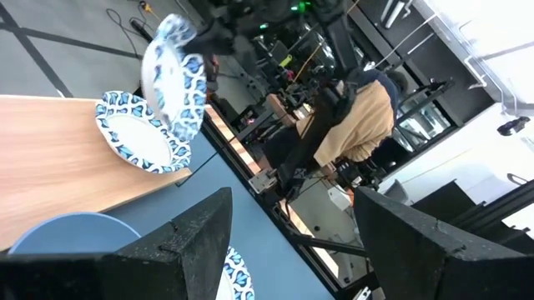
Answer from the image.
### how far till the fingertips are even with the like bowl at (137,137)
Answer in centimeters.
35.7 centimeters

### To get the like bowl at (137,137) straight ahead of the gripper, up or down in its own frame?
down

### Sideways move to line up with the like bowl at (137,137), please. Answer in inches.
left 9.6 inches

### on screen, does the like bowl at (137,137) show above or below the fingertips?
above

